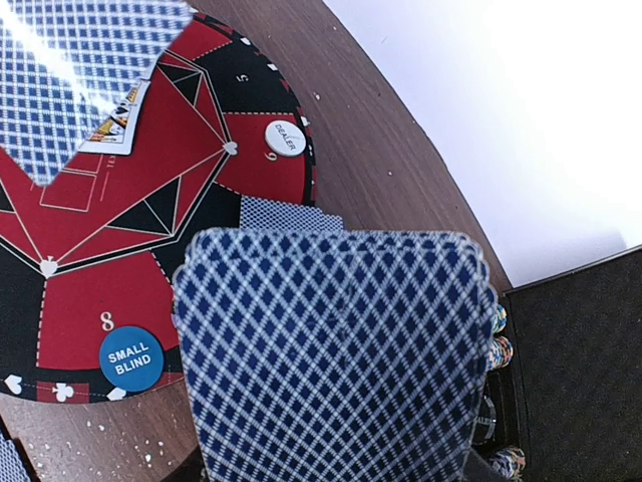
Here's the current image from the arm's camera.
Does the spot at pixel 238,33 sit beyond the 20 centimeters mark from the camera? yes
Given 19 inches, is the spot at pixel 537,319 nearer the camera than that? yes
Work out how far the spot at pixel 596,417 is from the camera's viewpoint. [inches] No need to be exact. About 11 inches from the camera.
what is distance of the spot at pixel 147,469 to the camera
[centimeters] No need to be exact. The camera is 18 centimeters from the spot at pixel 147,469.
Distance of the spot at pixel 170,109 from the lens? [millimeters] Its depth is about 303 millimeters.
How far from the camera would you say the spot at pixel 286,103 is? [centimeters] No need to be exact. Maybe 38 centimeters.
